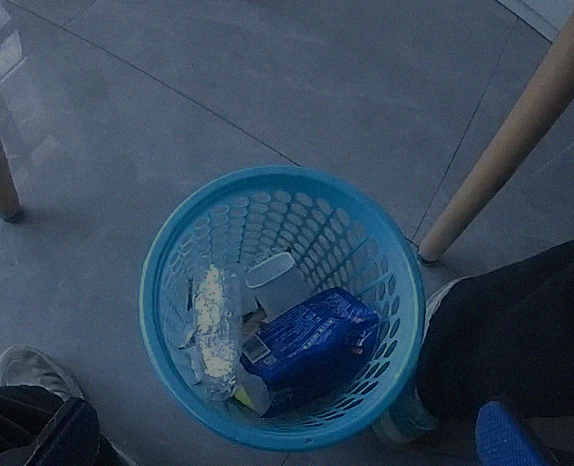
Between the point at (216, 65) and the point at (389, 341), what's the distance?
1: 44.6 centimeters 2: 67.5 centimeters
2
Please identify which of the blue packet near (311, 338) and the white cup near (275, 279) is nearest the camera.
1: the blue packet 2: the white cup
1
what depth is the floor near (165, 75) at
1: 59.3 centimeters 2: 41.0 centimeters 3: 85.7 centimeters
3
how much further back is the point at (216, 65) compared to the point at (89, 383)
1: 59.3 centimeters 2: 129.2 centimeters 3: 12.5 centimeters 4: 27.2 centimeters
4
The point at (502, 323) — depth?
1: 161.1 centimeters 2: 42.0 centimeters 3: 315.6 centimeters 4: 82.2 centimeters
2
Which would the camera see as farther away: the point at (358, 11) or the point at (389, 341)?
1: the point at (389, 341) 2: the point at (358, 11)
2
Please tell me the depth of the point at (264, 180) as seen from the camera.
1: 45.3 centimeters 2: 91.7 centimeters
1
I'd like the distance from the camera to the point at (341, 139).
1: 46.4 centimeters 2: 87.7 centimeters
2
